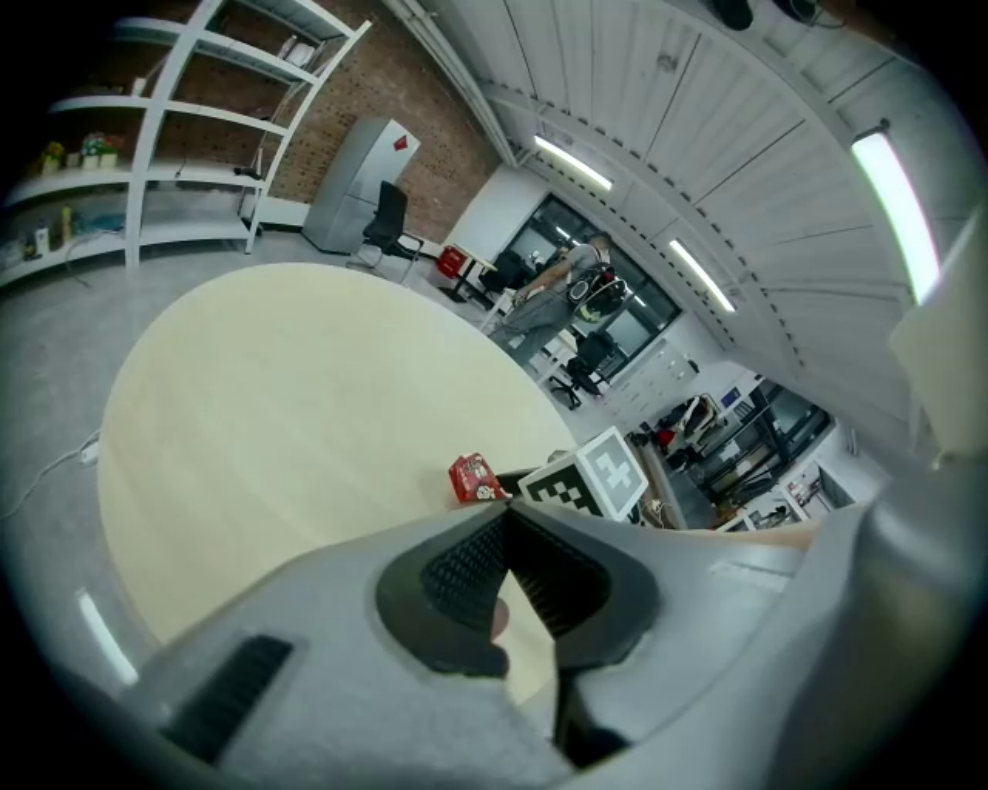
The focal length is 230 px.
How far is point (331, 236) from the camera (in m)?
1.836
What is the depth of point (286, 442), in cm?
21.8
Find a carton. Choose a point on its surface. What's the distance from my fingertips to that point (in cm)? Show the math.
Where the fingertips would meet: pixel (517, 498), depth ≈ 11.0 cm
Carton: pixel (476, 479), depth ≈ 31.5 cm
Ahead = object depth - fingertip depth = 31.5 - 11.0 = 20.5 cm
Right of the fingertips ≈ -4.3 cm
Down from the fingertips ≈ 7.1 cm
Straight-line distance = √(ahead² + right² + down²) = √(20.5² + (-4.3)² + 7.1²) = 22.1 cm
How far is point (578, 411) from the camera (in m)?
3.387
